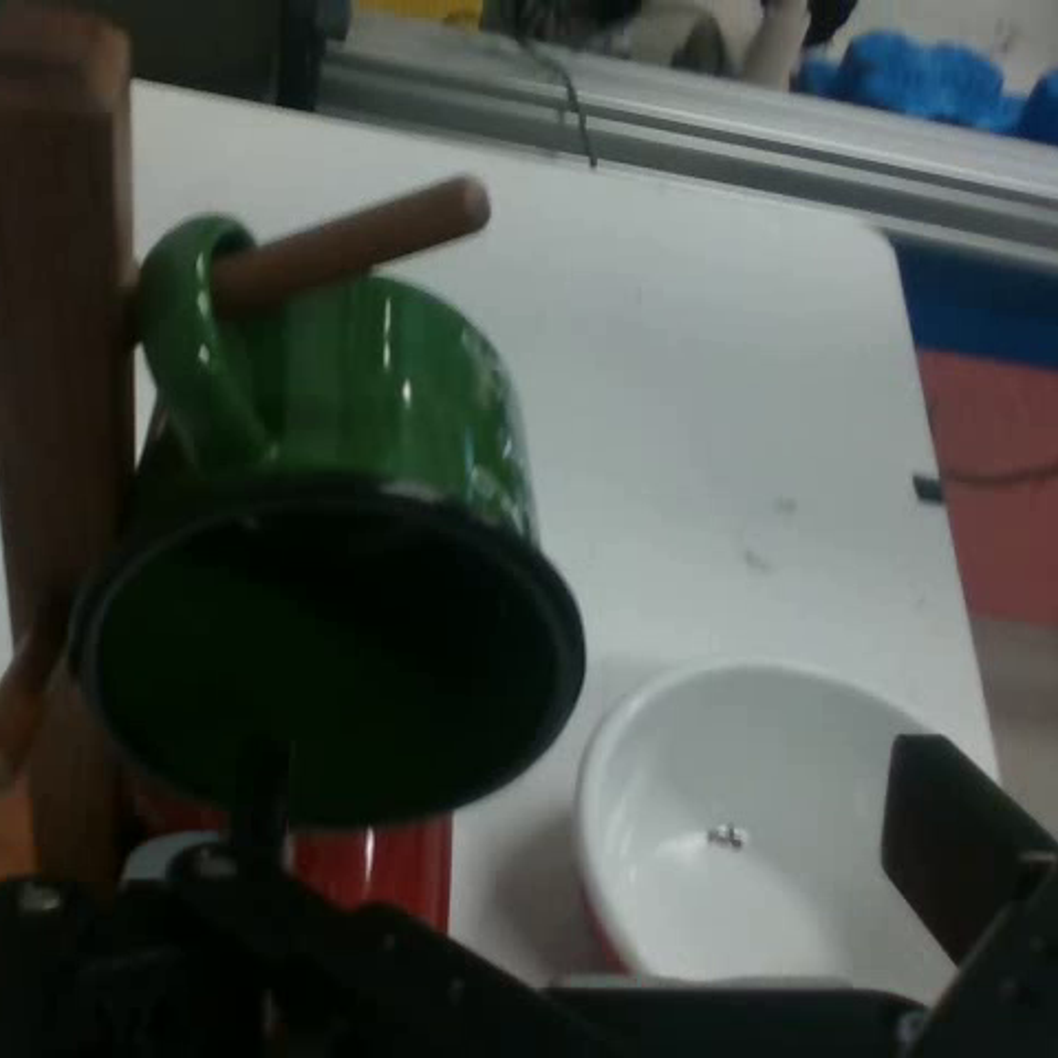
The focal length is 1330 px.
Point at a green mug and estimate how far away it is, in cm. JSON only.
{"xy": [331, 589], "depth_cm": 26.2}
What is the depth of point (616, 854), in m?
0.450
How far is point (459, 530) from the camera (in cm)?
20.4
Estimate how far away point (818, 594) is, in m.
0.582
